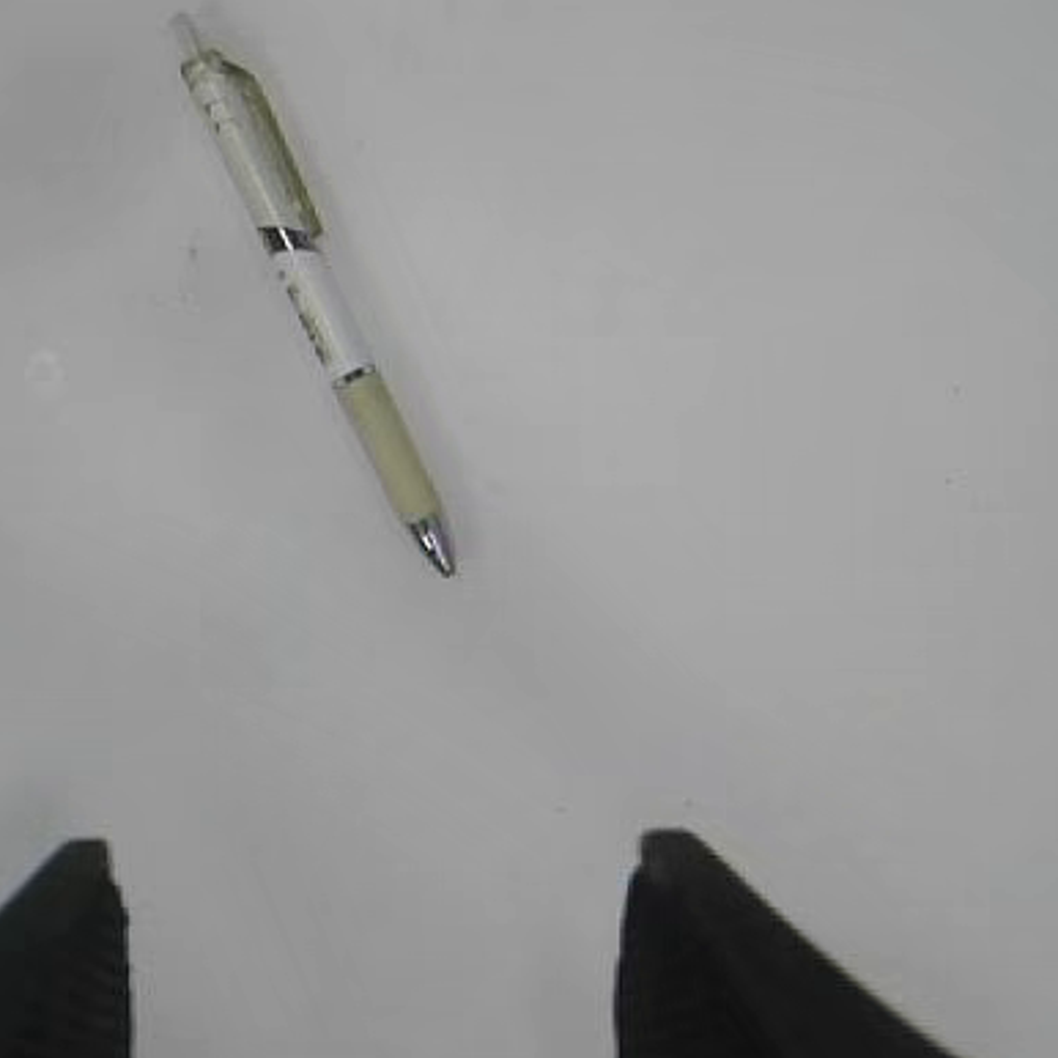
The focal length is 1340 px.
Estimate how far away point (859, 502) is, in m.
0.341
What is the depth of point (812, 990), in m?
0.089
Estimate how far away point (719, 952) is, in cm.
9.4
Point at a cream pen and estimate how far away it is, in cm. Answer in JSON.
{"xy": [316, 289], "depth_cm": 32.7}
